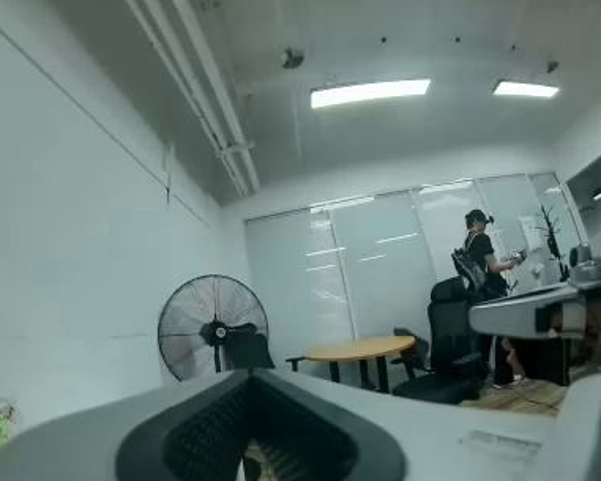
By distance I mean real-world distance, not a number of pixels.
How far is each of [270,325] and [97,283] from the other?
6.641ft

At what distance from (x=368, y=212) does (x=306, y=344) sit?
1.709 meters

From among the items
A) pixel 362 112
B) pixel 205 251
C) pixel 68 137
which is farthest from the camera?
pixel 362 112

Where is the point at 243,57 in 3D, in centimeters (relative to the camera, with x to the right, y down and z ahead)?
(-49.2, -193.7, 213.9)

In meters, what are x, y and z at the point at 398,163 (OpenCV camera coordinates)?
(1.317, -1.019, 3.149)

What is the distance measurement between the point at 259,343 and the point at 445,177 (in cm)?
312.9

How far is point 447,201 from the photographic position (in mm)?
3008

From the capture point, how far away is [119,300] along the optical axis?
34.97 inches

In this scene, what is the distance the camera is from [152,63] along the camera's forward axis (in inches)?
63.71

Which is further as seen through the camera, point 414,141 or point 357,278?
point 414,141

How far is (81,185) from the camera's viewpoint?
75.8 centimetres

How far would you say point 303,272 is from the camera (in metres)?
2.747

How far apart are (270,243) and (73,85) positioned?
2.396 m

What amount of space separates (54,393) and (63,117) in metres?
1.145

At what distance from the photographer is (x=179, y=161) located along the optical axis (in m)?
1.937

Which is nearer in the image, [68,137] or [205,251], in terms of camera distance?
[68,137]

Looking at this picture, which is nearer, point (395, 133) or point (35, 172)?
point (35, 172)

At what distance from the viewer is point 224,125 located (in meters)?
1.948

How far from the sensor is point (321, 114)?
314.5 centimetres

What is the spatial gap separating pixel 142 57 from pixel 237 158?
1.333m

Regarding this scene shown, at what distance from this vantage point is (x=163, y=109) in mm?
1766

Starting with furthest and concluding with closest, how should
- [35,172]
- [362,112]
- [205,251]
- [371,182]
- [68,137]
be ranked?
[362,112], [371,182], [205,251], [68,137], [35,172]

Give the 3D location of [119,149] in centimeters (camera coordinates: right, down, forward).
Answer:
(-99.8, -55.4, 106.4)
